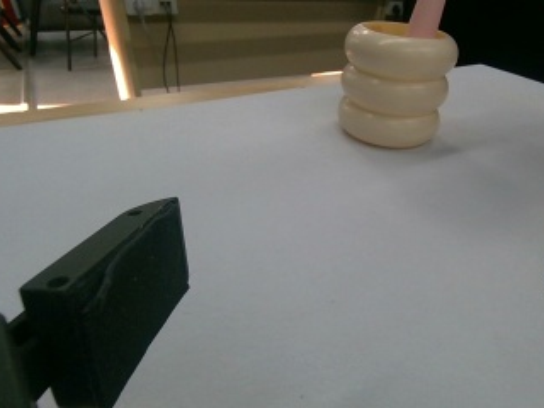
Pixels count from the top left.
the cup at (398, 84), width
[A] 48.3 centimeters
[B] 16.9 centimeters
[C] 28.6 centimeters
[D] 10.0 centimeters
D
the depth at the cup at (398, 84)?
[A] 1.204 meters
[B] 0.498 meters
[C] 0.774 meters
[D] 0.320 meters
D
